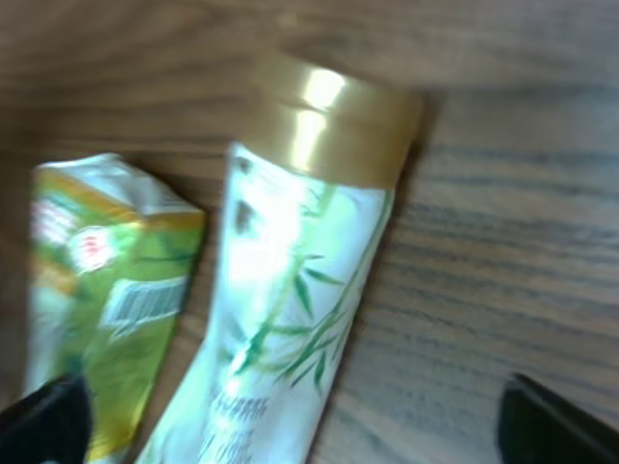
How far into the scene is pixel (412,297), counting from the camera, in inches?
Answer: Roughly 6.6 inches.
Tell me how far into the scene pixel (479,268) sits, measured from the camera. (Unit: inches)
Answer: It's about 6.3 inches away.
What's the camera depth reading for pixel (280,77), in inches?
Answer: Pixel (280,77) sits about 5.1 inches away.
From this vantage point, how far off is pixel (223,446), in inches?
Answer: Depth: 6.0 inches.
